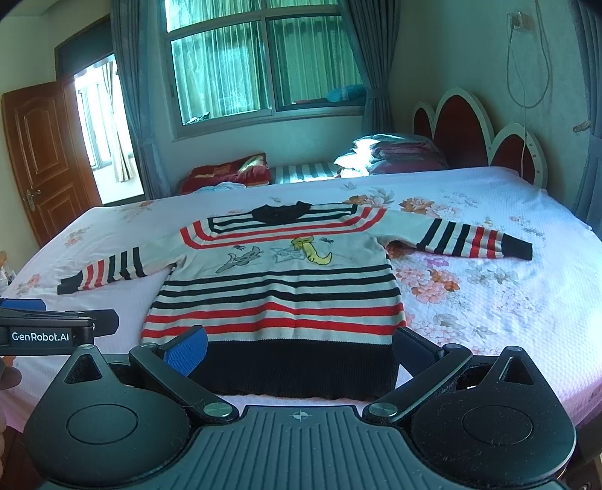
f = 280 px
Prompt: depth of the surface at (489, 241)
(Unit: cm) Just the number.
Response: 51.6

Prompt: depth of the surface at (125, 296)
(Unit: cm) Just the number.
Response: 50.8

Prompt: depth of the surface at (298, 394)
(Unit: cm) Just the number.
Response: 31.6

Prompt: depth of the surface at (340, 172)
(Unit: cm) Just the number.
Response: 185.8

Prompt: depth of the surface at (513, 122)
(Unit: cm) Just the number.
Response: 96.2

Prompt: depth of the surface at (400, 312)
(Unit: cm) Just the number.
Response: 40.4

